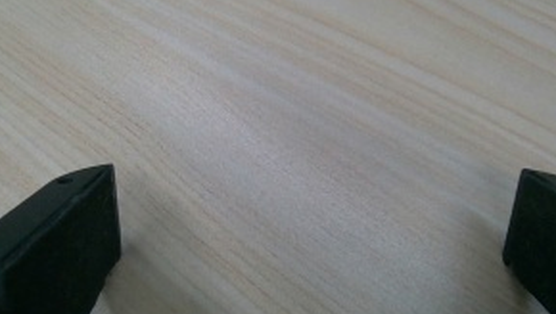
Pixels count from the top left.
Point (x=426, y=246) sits 10.1 cm from the camera.
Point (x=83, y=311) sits 6.9 cm from the camera.
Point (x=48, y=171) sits 10.7 cm from the camera.
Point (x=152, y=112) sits 11.6 cm from the camera.
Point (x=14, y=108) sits 11.5 cm from the camera.
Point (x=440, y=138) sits 11.4 cm from the camera.
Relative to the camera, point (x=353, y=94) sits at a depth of 12.0 cm.
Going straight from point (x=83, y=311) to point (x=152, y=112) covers 6.1 cm.
